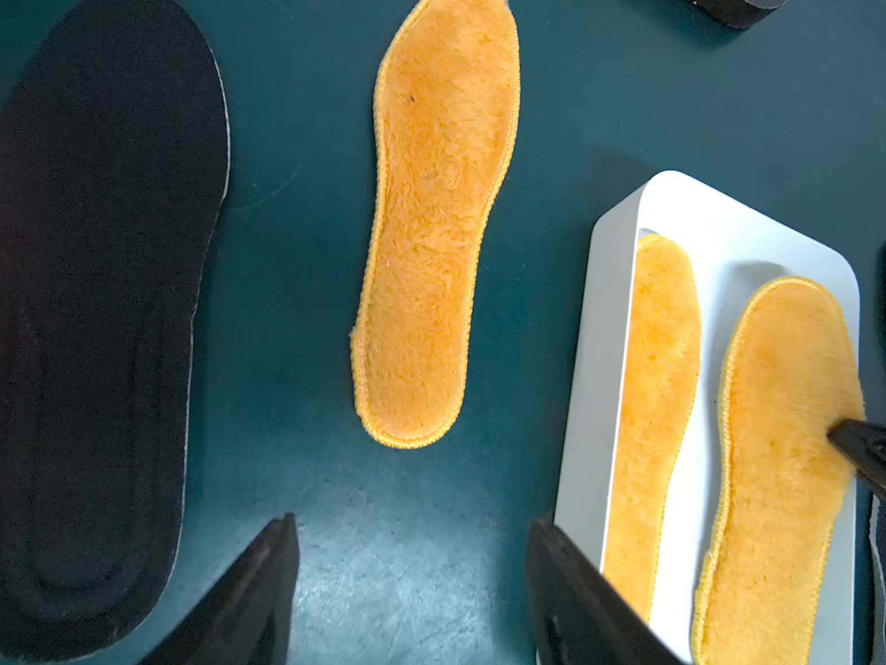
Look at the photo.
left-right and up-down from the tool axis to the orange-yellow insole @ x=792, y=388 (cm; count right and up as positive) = (+22.8, -4.5)
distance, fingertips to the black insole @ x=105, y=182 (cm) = 16.7
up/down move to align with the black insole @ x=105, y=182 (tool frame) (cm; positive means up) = +7.0
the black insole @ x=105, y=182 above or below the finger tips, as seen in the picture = above
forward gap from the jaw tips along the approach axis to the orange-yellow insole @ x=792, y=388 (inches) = 5.0
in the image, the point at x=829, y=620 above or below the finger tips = below
